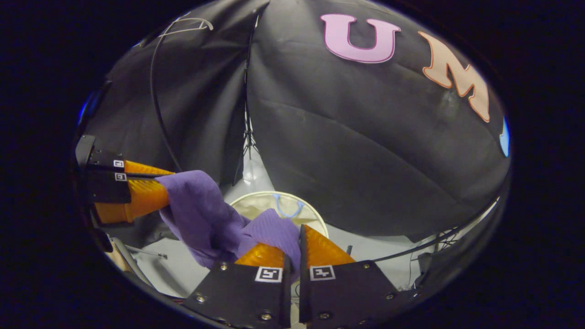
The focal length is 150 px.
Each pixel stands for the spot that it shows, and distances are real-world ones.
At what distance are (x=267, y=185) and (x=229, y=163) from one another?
0.354m

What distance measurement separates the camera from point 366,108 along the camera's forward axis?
41.3cm

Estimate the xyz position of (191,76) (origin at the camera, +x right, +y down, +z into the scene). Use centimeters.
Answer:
(-40.9, -41.8, 35.5)

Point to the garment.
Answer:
[205,214]

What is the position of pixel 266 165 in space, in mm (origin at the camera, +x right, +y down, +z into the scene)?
(-172, -22, 890)

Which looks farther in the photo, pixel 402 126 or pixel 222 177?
pixel 222 177

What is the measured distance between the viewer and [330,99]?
1.531 feet

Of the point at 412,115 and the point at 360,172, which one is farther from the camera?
the point at 360,172

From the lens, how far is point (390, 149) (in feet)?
1.448

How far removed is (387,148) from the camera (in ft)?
1.464

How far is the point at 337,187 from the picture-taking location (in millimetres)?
684

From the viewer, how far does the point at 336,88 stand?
0.429 metres

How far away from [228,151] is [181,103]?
43.3cm

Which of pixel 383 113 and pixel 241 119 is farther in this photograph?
pixel 241 119

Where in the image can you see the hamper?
(242, 205)

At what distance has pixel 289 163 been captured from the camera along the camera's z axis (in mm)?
768

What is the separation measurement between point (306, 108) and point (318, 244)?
55.7cm

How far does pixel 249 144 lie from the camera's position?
2.904 feet

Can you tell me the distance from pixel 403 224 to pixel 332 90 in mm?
807
